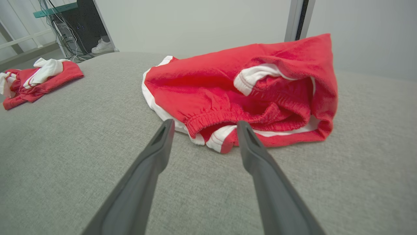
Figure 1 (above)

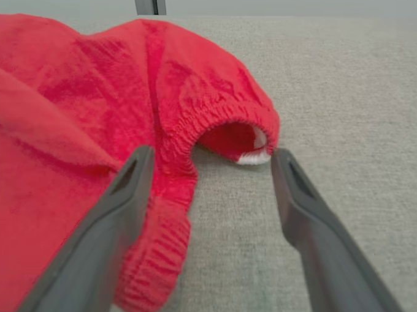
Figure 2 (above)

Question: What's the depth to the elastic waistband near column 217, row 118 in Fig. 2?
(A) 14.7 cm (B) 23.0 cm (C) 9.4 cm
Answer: (A) 14.7 cm

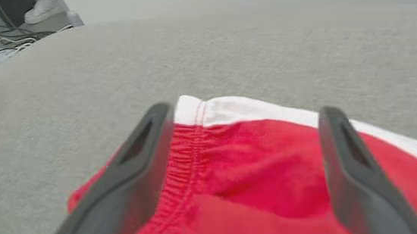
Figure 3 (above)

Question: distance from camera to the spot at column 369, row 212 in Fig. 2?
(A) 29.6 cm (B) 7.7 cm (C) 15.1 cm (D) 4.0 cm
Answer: (C) 15.1 cm

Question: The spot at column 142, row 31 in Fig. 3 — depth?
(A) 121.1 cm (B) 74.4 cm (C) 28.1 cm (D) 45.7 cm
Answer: (D) 45.7 cm

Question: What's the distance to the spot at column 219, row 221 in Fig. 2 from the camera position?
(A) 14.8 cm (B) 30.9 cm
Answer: (A) 14.8 cm

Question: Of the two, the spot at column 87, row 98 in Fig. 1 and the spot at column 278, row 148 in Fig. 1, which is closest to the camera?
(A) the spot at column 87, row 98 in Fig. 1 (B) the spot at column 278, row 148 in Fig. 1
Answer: (B) the spot at column 278, row 148 in Fig. 1

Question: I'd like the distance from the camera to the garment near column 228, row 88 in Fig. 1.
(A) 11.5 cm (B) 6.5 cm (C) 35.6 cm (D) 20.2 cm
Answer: (D) 20.2 cm

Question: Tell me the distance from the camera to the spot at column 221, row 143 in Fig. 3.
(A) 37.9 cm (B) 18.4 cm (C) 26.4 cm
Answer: (B) 18.4 cm

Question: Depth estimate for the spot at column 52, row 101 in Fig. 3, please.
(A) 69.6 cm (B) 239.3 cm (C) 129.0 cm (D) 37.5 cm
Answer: (D) 37.5 cm

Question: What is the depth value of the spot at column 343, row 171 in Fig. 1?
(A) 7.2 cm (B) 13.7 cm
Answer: (B) 13.7 cm

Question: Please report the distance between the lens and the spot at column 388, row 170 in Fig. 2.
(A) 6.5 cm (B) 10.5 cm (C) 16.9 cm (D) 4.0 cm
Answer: (C) 16.9 cm

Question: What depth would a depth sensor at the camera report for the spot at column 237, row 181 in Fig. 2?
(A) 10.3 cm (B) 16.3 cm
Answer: (B) 16.3 cm

